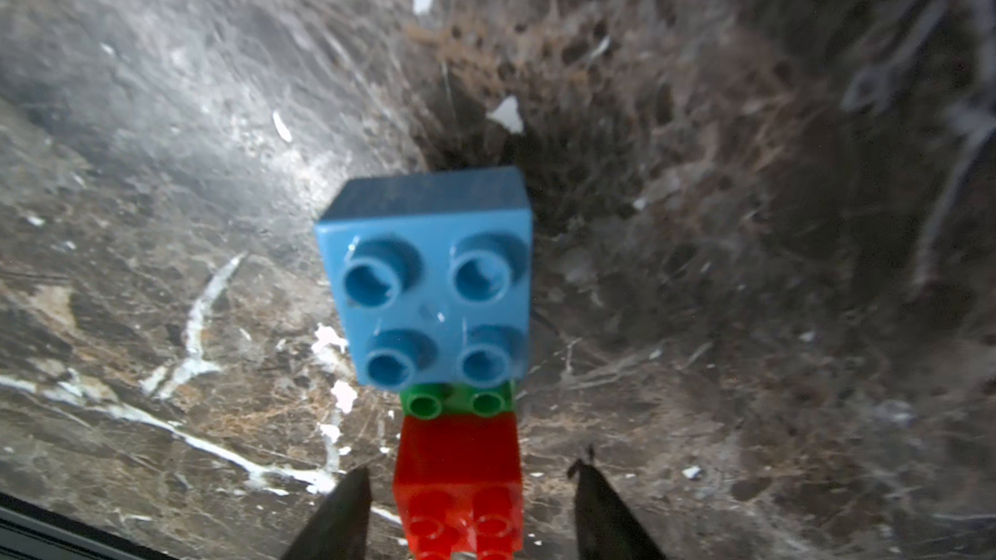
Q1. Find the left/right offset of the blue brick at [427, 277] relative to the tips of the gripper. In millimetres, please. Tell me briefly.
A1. 6 mm left, roughly.

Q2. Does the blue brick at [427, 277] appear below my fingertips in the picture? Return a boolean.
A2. False.

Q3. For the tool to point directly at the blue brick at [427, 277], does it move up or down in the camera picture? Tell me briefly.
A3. Direction: up.

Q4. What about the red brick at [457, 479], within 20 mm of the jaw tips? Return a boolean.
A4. true

